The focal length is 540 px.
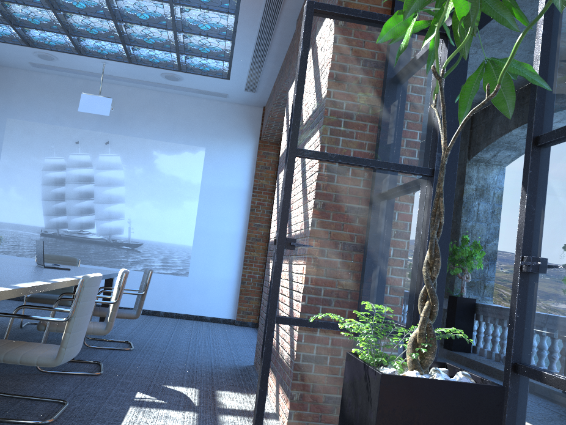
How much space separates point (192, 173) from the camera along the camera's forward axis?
978cm

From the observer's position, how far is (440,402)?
132cm

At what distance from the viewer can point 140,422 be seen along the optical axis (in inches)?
137

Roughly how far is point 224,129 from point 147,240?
95.6 inches

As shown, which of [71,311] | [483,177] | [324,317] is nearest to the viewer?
[324,317]

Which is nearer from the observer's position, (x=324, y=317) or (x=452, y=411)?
(x=452, y=411)

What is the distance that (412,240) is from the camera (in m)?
2.77

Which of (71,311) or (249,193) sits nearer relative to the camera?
(71,311)

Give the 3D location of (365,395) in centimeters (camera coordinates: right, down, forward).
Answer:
(22, 48, 140)

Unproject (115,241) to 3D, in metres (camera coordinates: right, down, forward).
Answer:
(-2.96, 0.52, 9.48)

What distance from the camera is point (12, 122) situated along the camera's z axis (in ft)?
30.9

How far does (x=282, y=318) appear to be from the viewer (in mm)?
2624

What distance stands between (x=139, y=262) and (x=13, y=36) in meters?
4.05

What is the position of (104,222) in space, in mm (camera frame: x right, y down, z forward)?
(-3139, 183, 9484)

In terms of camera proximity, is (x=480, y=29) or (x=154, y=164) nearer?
(x=480, y=29)

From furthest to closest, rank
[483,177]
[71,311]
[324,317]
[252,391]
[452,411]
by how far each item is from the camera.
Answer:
[483,177] > [252,391] > [71,311] > [324,317] > [452,411]

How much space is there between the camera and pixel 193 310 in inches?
377

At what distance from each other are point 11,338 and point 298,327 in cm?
439

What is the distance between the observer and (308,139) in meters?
2.74

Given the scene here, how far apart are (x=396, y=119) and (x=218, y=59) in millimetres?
5638

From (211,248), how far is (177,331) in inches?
82.5

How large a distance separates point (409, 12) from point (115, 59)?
747 centimetres

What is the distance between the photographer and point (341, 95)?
2.78 m
